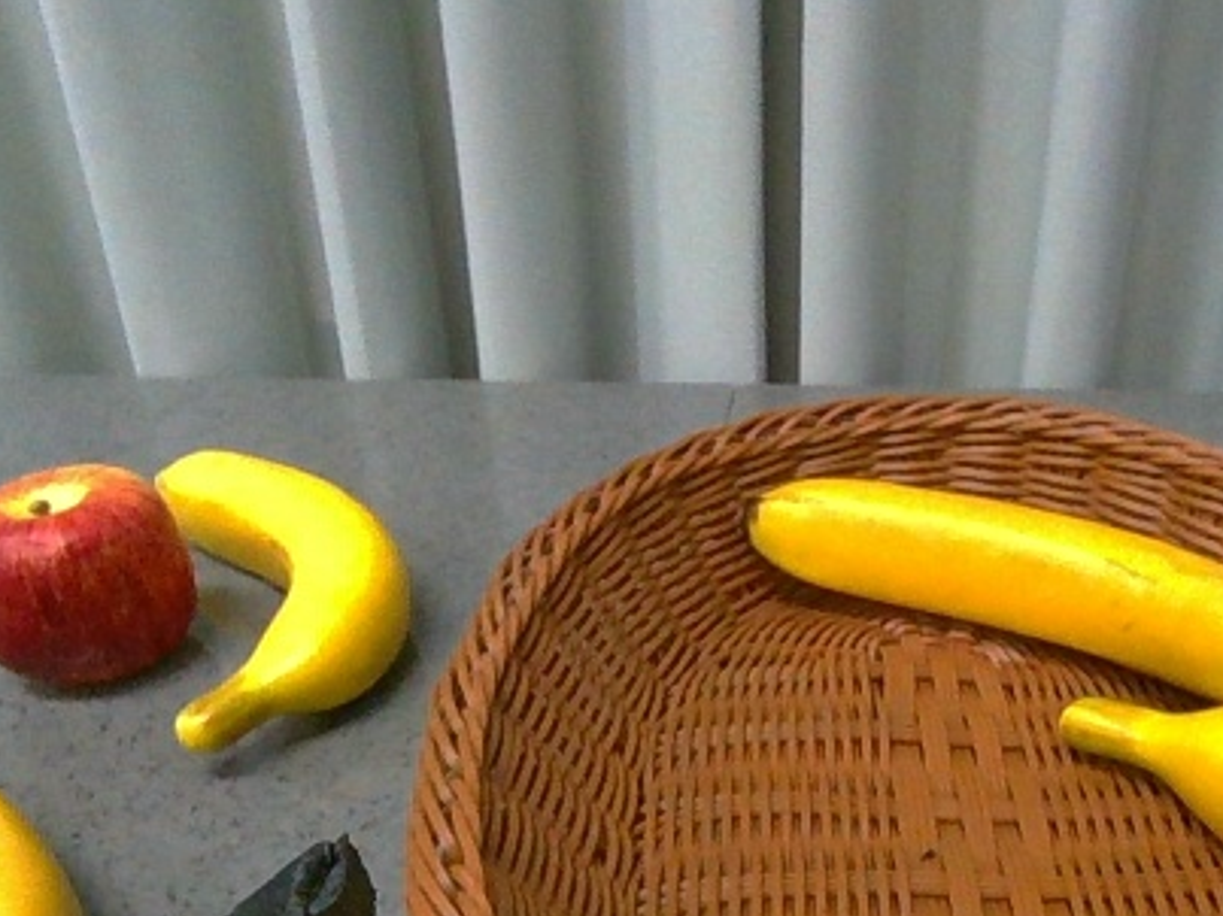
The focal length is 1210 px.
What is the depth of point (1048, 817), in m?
0.321
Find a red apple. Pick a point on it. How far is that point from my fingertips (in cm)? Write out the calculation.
Where the fingertips would meet: at (819, 861), depth: about 10.0 cm
Red apple: at (71, 577), depth: about 36.5 cm
Ahead = object depth - fingertip depth = 36.5 - 10.0 = 26.5 cm
Right of the fingertips: about -20.7 cm
Down from the fingertips: about -2.6 cm
Distance = sqrt(ahead^2 + right^2 + down^2) = sqrt(26.5^2 + (-20.7)^2 + (-2.6)^2) = 33.7 cm
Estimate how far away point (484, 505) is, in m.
0.511
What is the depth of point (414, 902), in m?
0.220
